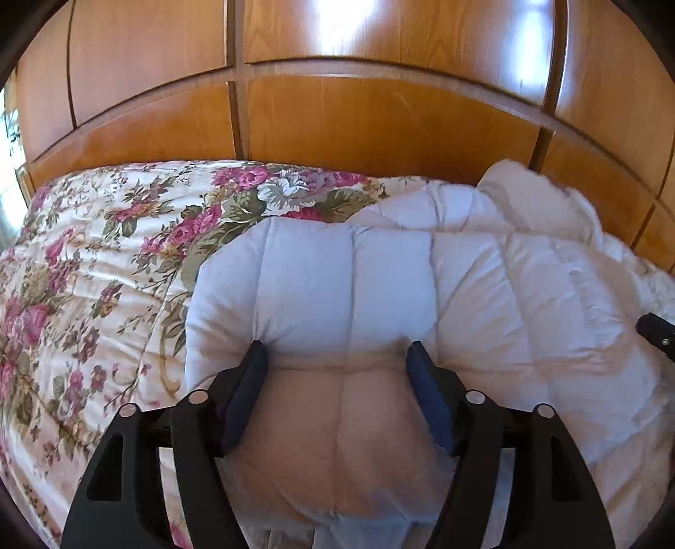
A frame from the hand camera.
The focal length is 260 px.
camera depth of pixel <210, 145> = 29 centimetres
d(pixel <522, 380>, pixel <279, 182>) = 25 centimetres
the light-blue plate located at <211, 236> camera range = not in this picture
